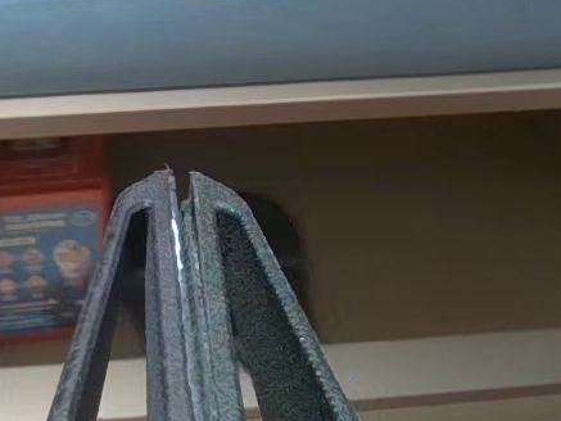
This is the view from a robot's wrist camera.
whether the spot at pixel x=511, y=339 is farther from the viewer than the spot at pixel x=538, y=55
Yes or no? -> yes
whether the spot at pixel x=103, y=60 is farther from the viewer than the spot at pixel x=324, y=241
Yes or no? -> no
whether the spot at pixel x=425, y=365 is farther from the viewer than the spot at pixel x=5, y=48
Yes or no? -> yes
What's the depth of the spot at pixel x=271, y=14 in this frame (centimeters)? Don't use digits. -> fifty-eight centimetres
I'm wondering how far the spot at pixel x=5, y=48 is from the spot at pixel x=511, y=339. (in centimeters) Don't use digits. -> sixty-three centimetres
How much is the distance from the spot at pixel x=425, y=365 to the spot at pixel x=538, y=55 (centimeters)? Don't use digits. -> thirty-seven centimetres
